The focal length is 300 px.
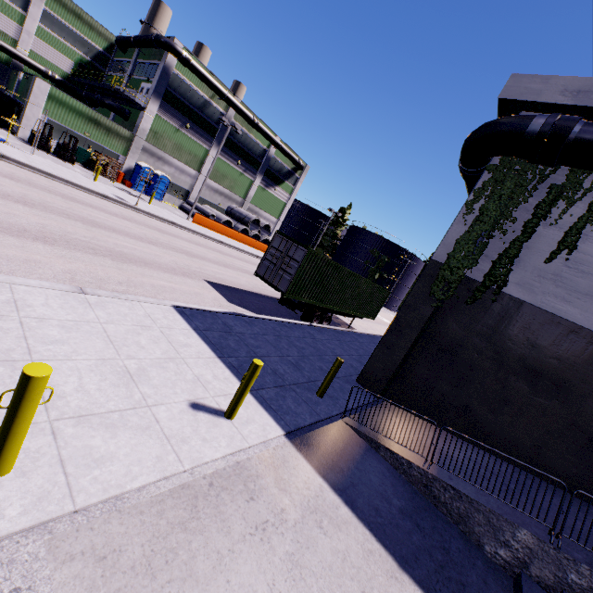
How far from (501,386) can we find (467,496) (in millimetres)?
4004

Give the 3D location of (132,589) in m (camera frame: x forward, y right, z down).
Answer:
(2.65, -1.47, 2.62)

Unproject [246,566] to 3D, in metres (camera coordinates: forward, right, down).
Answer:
(3.29, -0.56, 2.99)

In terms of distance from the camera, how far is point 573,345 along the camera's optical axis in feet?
25.8

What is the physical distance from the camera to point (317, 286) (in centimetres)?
1455

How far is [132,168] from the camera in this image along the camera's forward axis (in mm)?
31750

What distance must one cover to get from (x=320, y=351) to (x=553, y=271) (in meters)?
7.68

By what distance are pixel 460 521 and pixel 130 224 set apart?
18.6 m

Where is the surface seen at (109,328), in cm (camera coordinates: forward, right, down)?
(606, -382, 65)

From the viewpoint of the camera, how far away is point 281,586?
3.29m

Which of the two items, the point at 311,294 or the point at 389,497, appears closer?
the point at 389,497

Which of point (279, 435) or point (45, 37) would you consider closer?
point (279, 435)

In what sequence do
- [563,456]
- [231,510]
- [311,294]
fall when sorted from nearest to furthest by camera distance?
1. [231,510]
2. [563,456]
3. [311,294]

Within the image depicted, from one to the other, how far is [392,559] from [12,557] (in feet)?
14.9

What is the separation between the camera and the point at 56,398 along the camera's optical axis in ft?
13.0

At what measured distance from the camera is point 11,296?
5.43 metres

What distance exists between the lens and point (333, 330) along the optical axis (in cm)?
1642

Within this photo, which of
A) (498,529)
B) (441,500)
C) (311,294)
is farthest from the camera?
(311,294)

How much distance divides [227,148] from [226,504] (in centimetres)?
4127

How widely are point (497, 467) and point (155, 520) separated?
8291 mm

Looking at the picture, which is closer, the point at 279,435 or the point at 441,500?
the point at 279,435

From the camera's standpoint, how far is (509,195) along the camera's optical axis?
866 centimetres

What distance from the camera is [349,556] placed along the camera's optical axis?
13.3ft
